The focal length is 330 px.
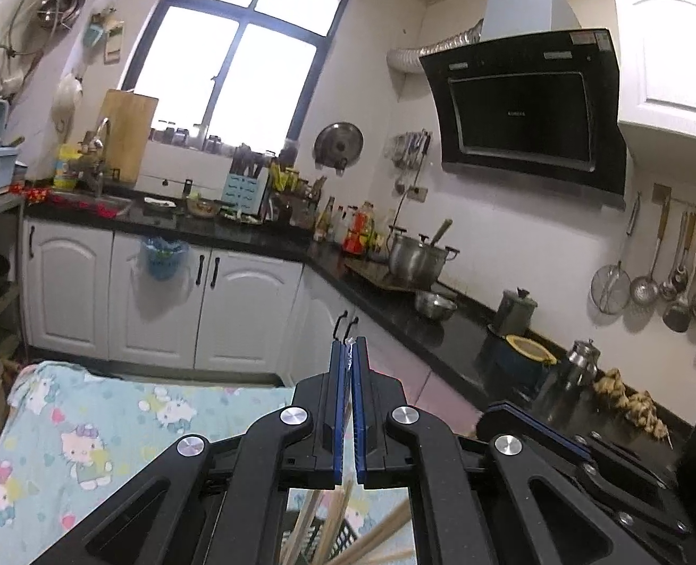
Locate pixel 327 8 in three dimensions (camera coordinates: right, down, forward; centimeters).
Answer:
(-12.5, -180.8, 160.0)

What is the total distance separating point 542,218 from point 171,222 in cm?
146.9

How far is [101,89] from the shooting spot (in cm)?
110.3

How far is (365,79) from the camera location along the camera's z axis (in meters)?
1.800

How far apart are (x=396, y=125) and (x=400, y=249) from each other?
1097 millimetres

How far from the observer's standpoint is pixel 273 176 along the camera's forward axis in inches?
67.05

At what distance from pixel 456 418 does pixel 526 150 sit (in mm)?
966

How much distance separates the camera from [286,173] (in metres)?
1.711

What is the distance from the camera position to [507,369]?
72.1 cm

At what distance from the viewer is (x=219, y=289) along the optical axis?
1282 mm

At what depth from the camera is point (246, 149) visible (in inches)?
65.33

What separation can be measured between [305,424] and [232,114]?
6.398ft

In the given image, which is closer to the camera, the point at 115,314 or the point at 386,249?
the point at 115,314

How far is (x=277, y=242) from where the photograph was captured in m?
1.459

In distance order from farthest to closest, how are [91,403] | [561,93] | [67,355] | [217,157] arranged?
[217,157] → [67,355] → [561,93] → [91,403]

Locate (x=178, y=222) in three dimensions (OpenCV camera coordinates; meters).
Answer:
(-0.700, -0.246, 1.211)

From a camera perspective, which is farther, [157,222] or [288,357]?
[288,357]

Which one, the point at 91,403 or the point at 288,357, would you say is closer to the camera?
the point at 91,403

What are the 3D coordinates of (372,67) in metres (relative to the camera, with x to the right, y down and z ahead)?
(0.164, -1.385, 1.789)

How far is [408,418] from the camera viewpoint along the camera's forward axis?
7.7 cm

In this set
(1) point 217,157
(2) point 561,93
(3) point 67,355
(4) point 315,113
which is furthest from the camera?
(4) point 315,113

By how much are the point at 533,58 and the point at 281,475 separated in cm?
123.9

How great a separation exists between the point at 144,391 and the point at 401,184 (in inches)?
64.91
